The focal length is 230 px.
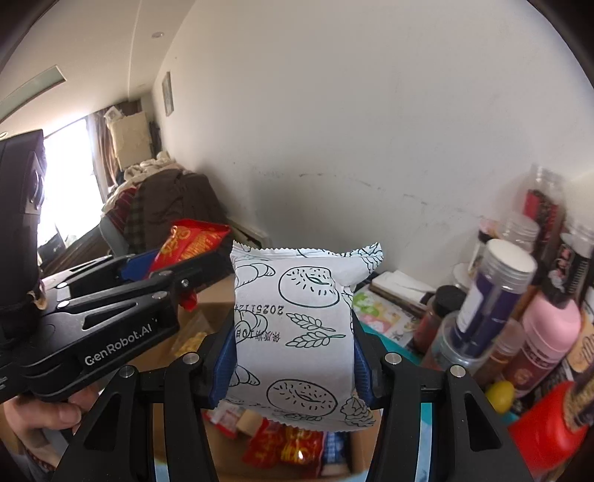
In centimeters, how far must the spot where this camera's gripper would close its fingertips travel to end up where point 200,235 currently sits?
8.5

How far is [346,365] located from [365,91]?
46.4cm

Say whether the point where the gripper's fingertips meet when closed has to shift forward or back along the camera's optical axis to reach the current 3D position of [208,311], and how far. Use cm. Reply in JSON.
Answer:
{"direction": "forward", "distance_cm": 19.6}

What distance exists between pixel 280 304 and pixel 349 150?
449 millimetres

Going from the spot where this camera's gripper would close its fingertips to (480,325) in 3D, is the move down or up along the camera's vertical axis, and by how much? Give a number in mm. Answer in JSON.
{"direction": "down", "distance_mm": 32}

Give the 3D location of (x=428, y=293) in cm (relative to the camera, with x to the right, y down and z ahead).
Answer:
(25.6, 7.6, 37.5)

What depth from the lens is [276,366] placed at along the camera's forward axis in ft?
0.267

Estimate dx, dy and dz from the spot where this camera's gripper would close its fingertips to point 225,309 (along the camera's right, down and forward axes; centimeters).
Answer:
(-10.1, 4.8, 19.5)

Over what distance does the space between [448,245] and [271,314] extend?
1.292ft

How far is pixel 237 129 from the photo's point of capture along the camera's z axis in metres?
0.768

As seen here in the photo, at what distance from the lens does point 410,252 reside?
1.403 feet

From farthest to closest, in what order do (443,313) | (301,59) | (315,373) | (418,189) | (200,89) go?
(200,89), (301,59), (418,189), (443,313), (315,373)

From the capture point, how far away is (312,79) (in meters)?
0.422

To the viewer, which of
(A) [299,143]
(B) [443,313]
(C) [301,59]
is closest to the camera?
(B) [443,313]

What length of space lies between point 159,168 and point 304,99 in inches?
72.90

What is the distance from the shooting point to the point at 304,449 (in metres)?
0.179

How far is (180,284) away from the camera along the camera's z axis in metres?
0.115

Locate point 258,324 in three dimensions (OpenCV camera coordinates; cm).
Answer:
(-1.4, 2.9, 9.0)

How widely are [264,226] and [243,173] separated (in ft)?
0.760

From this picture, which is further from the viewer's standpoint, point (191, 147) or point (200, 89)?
point (191, 147)

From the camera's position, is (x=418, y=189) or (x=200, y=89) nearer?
(x=418, y=189)

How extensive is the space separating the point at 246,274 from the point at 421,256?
410 millimetres

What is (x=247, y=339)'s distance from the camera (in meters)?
0.089

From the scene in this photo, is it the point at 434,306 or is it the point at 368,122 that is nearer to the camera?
the point at 434,306

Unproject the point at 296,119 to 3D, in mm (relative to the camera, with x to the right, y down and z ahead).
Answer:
(10, -347, 524)

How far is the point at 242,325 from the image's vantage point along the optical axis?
0.092 m

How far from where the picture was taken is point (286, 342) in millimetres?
84
